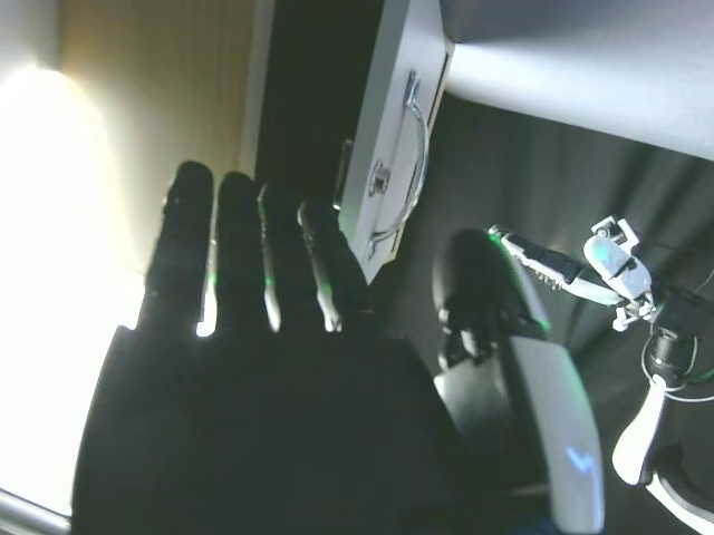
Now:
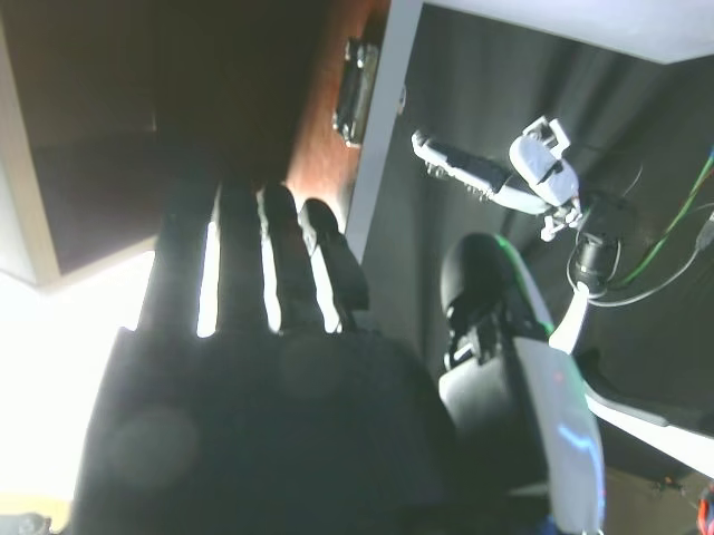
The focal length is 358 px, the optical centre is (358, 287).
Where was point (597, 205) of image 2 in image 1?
[670, 300]
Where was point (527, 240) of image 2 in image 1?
[597, 328]
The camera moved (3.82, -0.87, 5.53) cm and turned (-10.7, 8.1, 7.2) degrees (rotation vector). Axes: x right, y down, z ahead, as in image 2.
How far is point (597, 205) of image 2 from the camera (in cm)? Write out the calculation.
Match in image 1: (670, 300)
Lens distortion: too large to triangulate
Depth by eye ≈ 52.1 cm
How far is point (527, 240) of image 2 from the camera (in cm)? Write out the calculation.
Match in image 1: (597, 328)
Lens distortion: too large to triangulate
Depth by eye ≈ 104.4 cm
